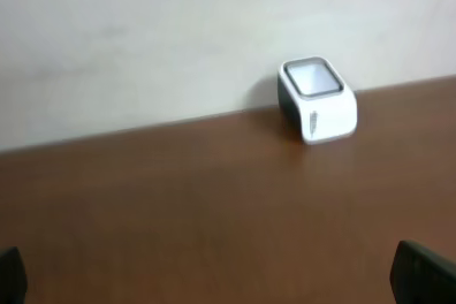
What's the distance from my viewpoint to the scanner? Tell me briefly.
54.6cm from the camera.
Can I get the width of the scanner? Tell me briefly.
Best guess: 11.9cm.
